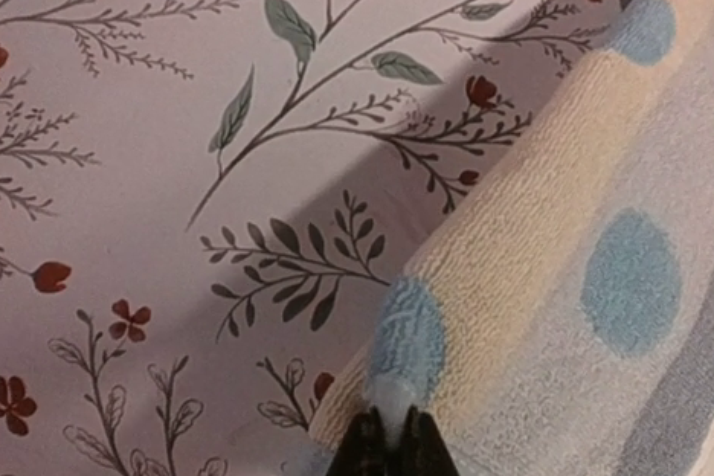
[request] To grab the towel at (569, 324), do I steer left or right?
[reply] Right.
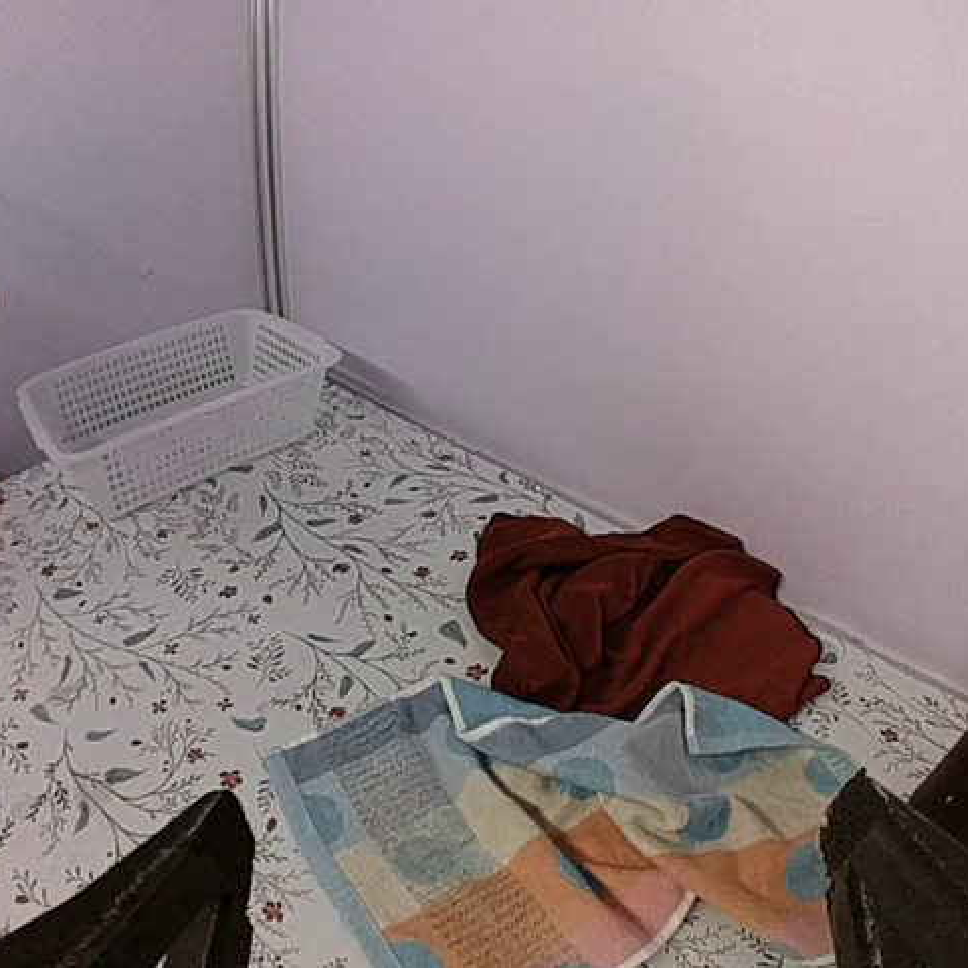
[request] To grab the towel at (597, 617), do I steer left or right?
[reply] Right.
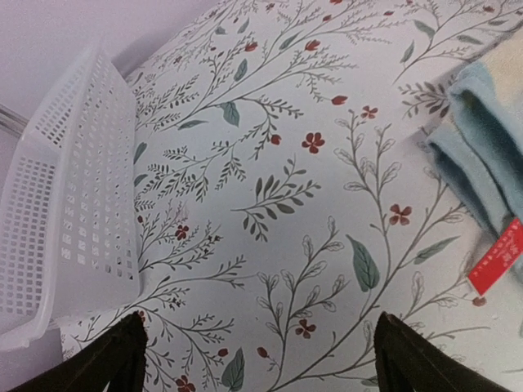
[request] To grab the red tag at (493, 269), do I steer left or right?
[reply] Right.
